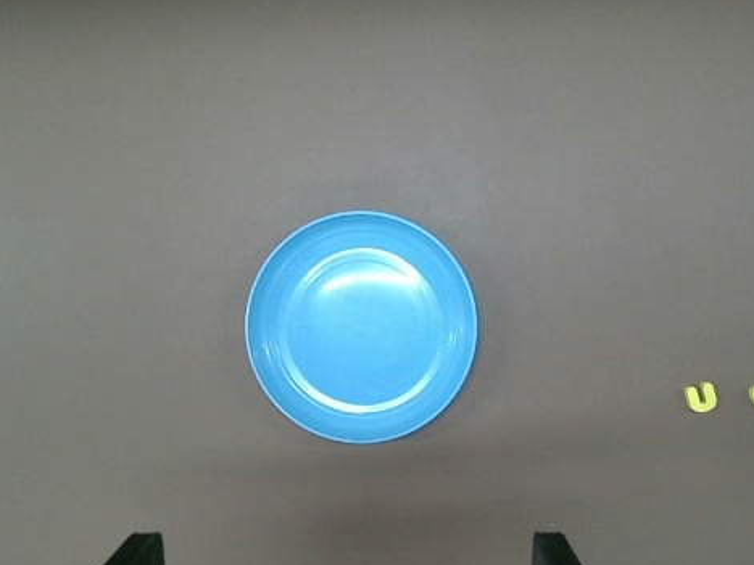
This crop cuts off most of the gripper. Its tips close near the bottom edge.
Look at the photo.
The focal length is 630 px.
how far do I still have to push forward to be even with the blue plate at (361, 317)
Answer in a sentence.
That'd be 15.3 inches.
Is my end effector aligned on the blue plate inside 2 inches? (yes/no)
Yes.
